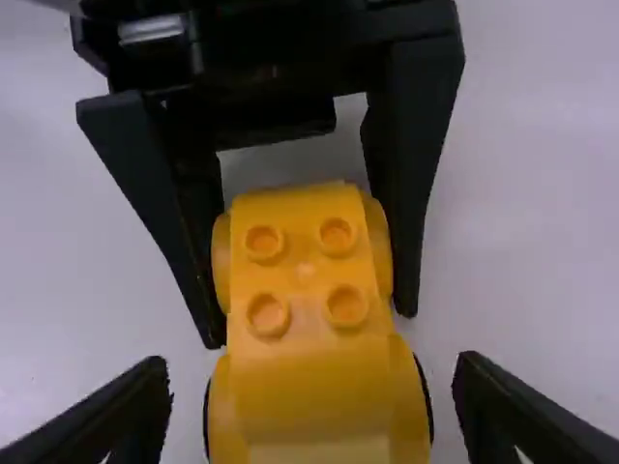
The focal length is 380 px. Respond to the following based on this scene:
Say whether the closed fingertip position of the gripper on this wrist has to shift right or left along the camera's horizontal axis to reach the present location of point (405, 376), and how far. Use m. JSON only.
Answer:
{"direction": "right", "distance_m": 0.023}

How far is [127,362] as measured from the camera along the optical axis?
0.141m

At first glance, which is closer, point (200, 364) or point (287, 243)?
point (287, 243)

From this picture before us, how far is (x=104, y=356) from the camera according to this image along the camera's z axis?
0.470 ft

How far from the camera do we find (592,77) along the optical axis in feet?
0.584

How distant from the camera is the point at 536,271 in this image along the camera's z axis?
0.139 metres

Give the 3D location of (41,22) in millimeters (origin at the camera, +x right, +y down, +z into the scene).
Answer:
(-183, -145, 255)

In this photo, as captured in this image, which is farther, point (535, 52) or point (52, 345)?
point (535, 52)

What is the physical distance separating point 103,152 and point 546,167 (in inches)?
6.49

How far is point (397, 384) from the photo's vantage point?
0.299 feet

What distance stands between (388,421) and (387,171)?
0.065 metres

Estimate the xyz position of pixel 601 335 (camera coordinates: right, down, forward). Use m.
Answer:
(0.098, 0.033, 0.126)

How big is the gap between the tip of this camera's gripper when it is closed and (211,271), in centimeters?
4.5

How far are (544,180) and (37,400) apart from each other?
215mm

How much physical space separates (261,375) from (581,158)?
15.9 centimetres

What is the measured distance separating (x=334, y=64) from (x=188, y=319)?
0.105 m

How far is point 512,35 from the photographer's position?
197mm

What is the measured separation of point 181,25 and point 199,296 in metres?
0.074

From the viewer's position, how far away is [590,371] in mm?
122

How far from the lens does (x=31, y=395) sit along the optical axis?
0.458 feet

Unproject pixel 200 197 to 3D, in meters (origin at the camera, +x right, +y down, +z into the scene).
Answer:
(-0.034, -0.012, 0.119)

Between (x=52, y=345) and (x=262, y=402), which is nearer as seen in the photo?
(x=262, y=402)

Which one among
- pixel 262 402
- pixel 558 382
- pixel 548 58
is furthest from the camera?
pixel 548 58

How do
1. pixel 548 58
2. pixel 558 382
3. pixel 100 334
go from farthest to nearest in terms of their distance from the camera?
pixel 548 58 → pixel 100 334 → pixel 558 382

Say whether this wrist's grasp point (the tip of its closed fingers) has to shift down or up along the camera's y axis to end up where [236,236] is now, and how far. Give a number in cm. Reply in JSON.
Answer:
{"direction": "up", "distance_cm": 3.5}

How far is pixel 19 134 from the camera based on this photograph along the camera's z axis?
8.10 inches

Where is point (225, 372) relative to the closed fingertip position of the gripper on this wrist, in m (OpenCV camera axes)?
(-0.023, 0.001, 0.003)
